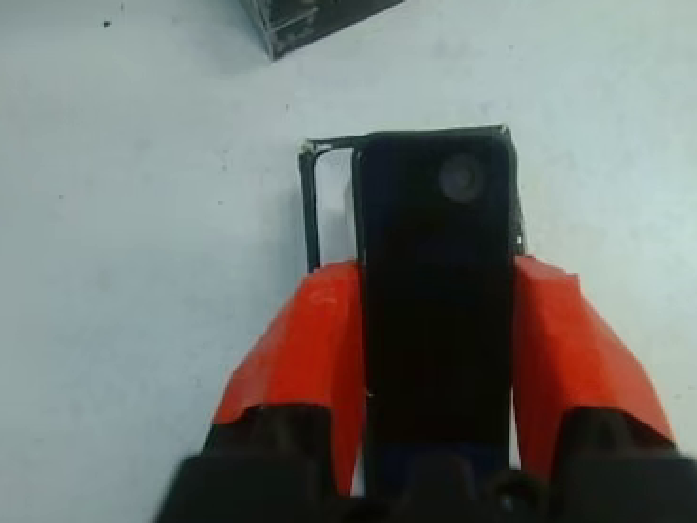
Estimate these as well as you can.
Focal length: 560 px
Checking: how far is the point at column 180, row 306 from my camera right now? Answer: Roughly 15.1 centimeters.
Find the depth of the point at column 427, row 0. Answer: That's 16.9 centimeters.
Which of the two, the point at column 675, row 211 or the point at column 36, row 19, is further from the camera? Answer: The point at column 36, row 19, it's more distant.
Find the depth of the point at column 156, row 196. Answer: Maybe 15.9 centimeters.
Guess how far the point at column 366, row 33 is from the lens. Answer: Depth: 16.7 centimeters.
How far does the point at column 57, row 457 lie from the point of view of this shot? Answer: 14.3 centimeters from the camera.
